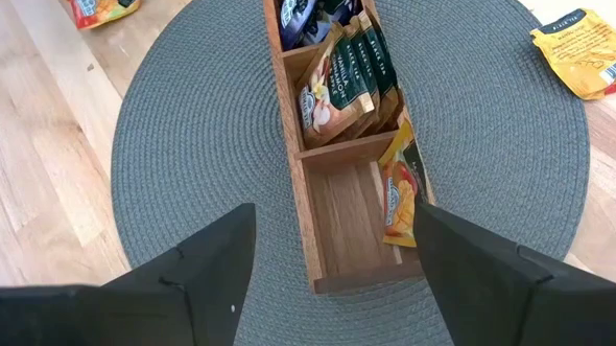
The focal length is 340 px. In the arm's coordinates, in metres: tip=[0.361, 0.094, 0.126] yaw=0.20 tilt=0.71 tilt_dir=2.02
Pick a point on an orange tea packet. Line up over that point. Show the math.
Orange tea packet: at (400, 162)
Where the gripper would land: (361, 247)
Offset right in the image ≈ 0.028 m
Offset up in the image ≈ 0.045 m
Image right, in the arm's axes = (cos(yaw), sin(yaw)) = (cos(0.20), sin(0.20)) = (0.980, 0.199)
Image up, in the arm's axes = (-sin(yaw), cos(yaw)) = (-0.199, 0.980)
Move = offset right × image right + offset up × image up = 0.028 × (0.980, 0.199) + 0.045 × (-0.199, 0.980) = (0.018, 0.050) m
Goal = tip + move = (0.361, 0.094) + (0.018, 0.050) = (0.379, 0.144) m
Distance to move = √(0.018² + 0.050²) = 0.053 m
Already lined up (within 0.02 m)? 0.053 ≥ 0.02, so no
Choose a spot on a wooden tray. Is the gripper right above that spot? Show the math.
Wooden tray: at (352, 261)
Where the gripper would land: (361, 247)
Offset right in the image ≈ -0.006 m
Offset up in the image ≈ -0.009 m
Image right, in the arm's axes = (cos(yaw), sin(yaw)) = (cos(0.20), sin(0.20)) = (0.980, 0.199)
Image up, in the arm's axes = (-sin(yaw), cos(yaw)) = (-0.199, 0.980)
Move = offset right × image right + offset up × image up = -0.006 × (0.980, 0.199) + (-0.009) × (-0.199, 0.980) = (-0.004, -0.010) m
Goal = tip + move = (0.361, 0.094) + (-0.004, -0.010) = (0.357, 0.084) m
Distance to move = √((-0.004)² + (-0.010)²) = 0.011 m
Lined up (within 0.02 m)? 0.011 < 0.02, so yes
